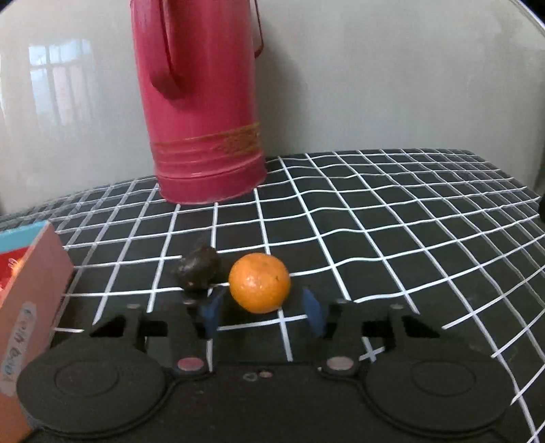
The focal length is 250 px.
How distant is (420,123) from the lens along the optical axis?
406 millimetres

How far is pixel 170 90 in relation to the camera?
7.98 inches

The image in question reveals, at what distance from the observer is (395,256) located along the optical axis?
0.189 m

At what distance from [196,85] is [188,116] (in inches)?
1.30

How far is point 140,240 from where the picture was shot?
232 mm

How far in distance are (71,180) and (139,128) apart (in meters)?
0.182

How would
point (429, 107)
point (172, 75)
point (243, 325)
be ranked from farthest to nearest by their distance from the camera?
point (429, 107) > point (172, 75) > point (243, 325)

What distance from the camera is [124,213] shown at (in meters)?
0.282

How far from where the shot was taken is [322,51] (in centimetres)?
32.5

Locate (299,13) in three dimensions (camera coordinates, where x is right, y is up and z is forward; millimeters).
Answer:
(51, 339, 286)

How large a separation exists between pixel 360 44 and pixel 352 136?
17.3cm

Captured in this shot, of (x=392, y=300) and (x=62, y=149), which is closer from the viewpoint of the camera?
(x=392, y=300)

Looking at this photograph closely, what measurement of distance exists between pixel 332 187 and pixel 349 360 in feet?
0.836

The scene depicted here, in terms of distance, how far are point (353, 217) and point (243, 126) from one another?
15.2cm

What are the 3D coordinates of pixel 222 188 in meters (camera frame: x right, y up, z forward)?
(-0.049, 0.047, 0.278)

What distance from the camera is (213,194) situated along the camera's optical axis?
0.278 metres

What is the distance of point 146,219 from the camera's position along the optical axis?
0.867 ft

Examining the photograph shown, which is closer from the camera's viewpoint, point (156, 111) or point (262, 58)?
point (156, 111)

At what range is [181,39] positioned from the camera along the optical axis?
17.6 centimetres

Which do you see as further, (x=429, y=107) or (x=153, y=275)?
(x=429, y=107)

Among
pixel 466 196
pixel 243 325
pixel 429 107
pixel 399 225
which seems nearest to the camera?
pixel 243 325

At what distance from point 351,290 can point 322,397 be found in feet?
0.413

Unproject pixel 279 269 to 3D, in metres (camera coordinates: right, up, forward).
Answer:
(0.007, -0.023, 0.149)
